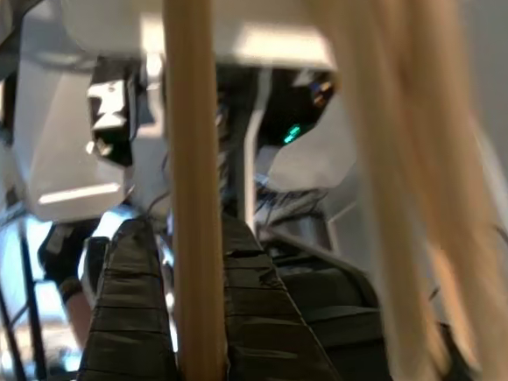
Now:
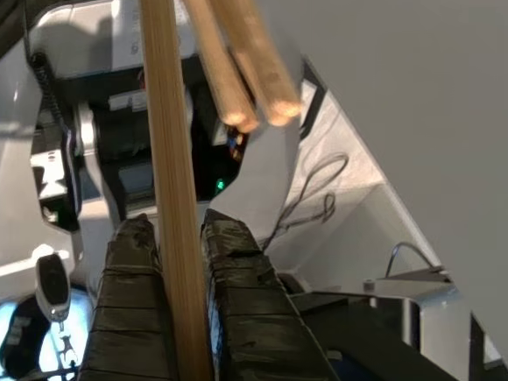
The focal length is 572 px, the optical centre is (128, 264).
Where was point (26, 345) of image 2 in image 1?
[66, 256]
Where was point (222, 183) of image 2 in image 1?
[297, 129]
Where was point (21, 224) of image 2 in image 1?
[71, 156]
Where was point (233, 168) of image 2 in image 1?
[312, 115]
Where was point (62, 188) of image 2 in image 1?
[120, 120]
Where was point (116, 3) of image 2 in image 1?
out of view
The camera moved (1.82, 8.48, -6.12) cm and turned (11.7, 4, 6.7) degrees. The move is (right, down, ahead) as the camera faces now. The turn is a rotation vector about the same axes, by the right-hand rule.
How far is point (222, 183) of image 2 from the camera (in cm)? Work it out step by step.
In image 1: (297, 129)
Lens distortion: small
With the camera's turn undone = (297, 129) rotated by (-11.7, -4, -6.7) degrees = (241, 234)
Parallax in y = 234 - 183 = 51 px
Pixels from centre = 234 - 264 = -30 px
Depth = (focal length * move down - pixels from centre * move ahead) / parallax = (572 * 8.48 - (-30) * (-6.12)) / 51 = (4850.56 - 183.6) / 51 = 4666.96 / 51 = 91.5 cm
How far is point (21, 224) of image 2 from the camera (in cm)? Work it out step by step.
In image 1: (71, 156)
Lens distortion: small
With the camera's turn undone = (71, 156) rotated by (-11.7, -4, -6.7) degrees = (26, 283)
Parallax in y = 283 - 224 = 59 px
Pixels from centre = 283 - 264 = 19 px
Depth = (focal length * move down - pixels from centre * move ahead) / parallax = (572 * 8.48 - 19 * (-6.12)) / 59 = (4850.56 - (-116.28)) / 59 = 4966.84 / 59 = 84.2 cm
